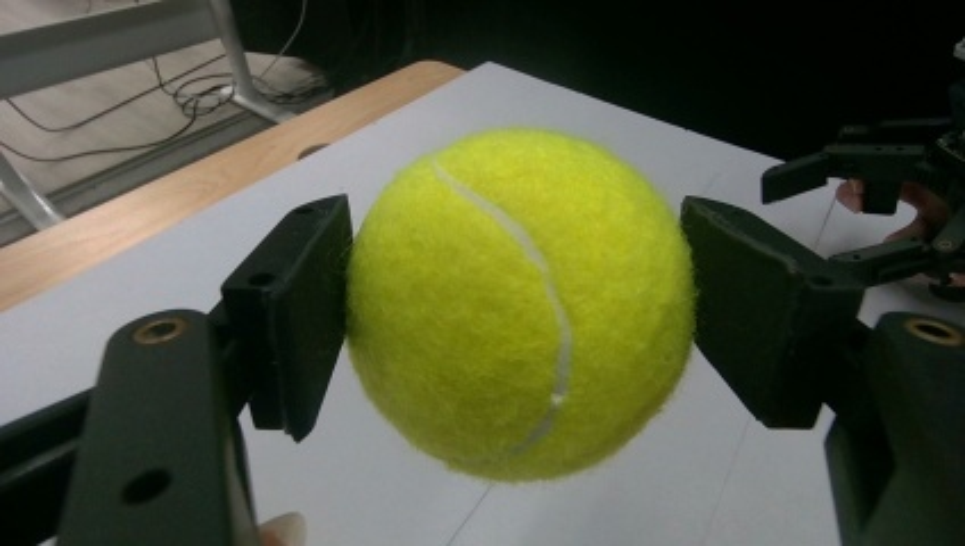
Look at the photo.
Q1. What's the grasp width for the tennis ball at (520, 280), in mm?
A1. approximately 66 mm

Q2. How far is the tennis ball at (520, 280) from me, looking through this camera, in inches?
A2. approximately 3.1 in

